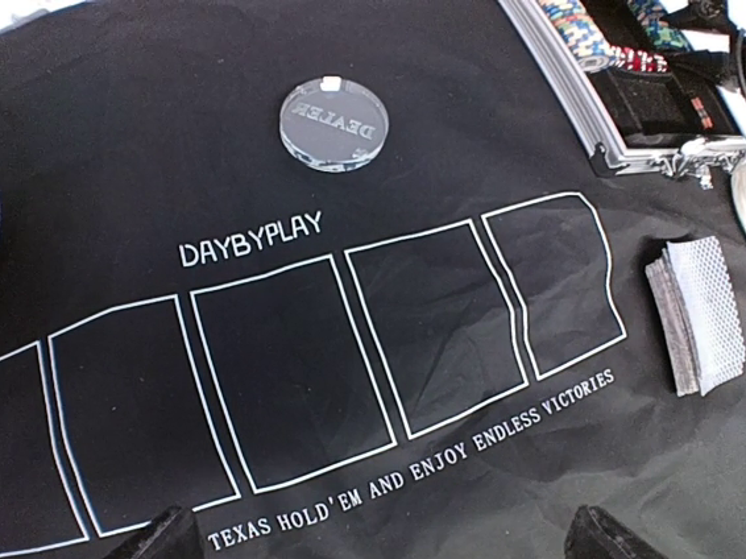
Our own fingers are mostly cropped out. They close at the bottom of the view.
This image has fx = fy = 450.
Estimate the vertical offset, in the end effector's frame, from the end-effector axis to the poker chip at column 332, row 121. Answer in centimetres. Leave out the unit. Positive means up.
8.1
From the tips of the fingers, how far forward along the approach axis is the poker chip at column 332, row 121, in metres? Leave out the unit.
0.189
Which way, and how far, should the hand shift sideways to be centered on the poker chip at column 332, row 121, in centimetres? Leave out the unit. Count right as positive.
-2.9
